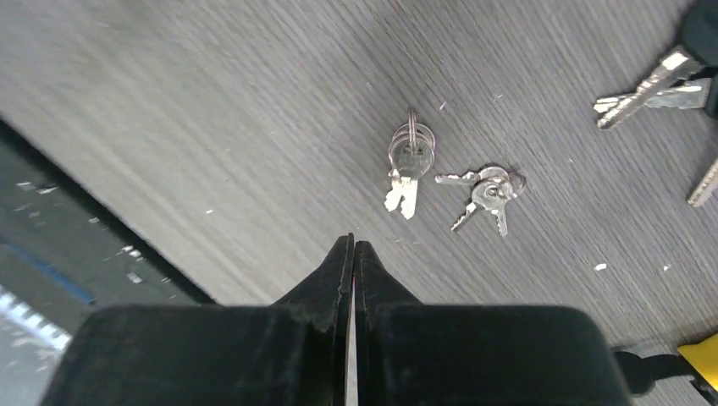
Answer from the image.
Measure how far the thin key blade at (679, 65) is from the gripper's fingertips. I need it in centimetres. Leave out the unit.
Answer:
13.8
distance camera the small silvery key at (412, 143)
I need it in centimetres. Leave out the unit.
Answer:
16.5
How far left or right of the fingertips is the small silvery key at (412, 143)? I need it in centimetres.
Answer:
right: 2.6
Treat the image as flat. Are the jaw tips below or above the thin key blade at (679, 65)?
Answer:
below
